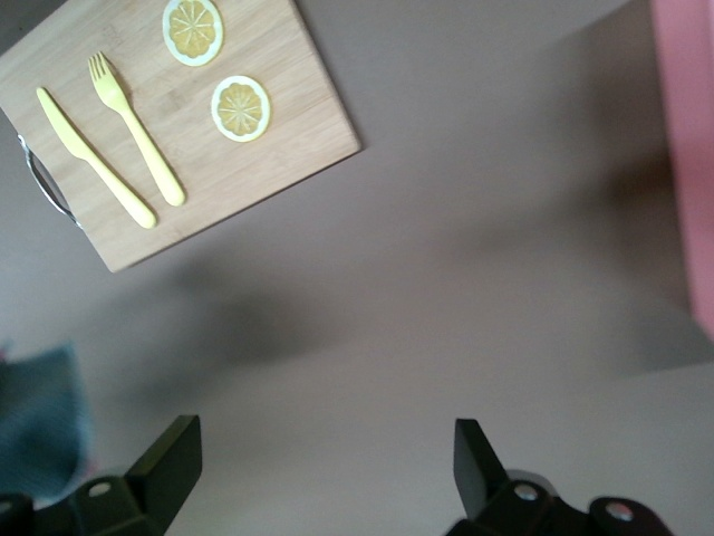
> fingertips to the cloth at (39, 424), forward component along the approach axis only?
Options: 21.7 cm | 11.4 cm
11.4 cm
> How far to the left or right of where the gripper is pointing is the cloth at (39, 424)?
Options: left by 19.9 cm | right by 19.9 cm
left by 19.9 cm
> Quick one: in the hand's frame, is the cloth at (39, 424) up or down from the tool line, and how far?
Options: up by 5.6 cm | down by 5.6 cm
down by 5.6 cm
